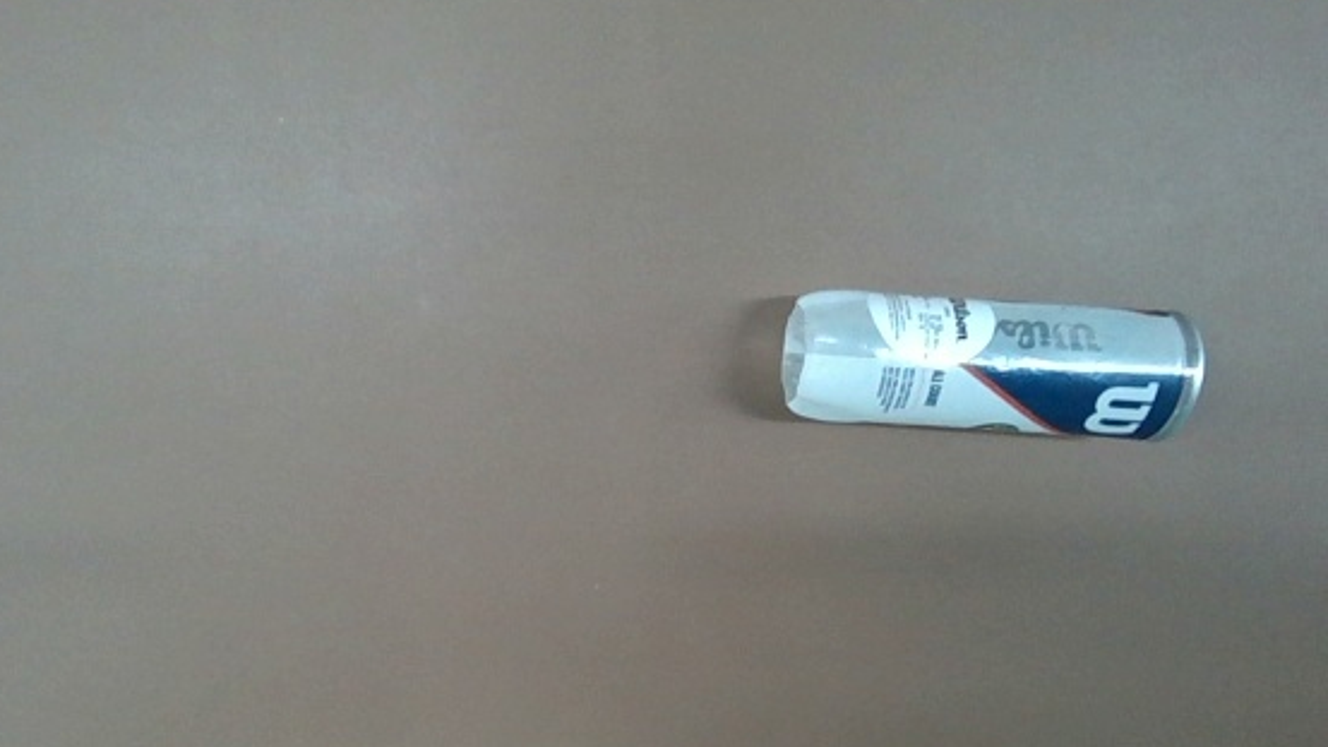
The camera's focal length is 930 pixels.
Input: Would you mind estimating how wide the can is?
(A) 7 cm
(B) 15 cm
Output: (A) 7 cm
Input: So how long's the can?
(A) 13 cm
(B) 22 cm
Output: (B) 22 cm
